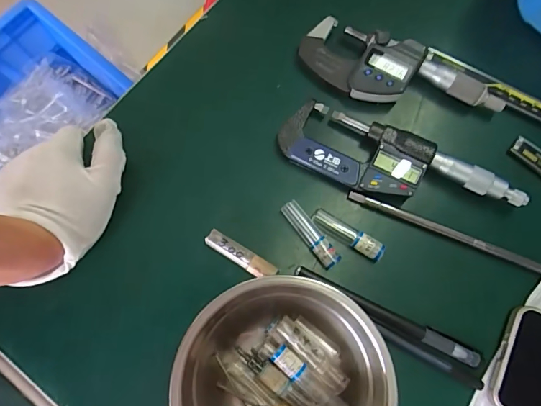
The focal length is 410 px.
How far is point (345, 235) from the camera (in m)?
0.30
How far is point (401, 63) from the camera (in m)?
0.31
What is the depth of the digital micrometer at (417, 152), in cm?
30.8
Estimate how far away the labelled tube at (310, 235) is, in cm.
30.2
